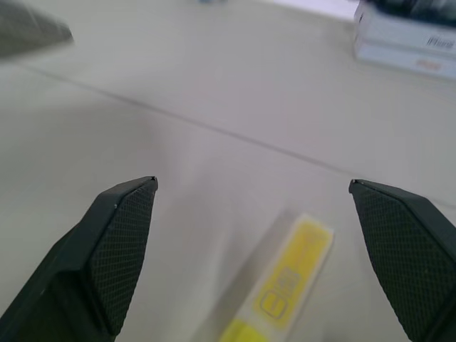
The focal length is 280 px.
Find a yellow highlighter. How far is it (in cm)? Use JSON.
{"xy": [292, 286], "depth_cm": 14.1}
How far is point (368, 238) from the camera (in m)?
0.088
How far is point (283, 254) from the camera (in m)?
0.160
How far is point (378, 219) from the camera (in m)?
0.082
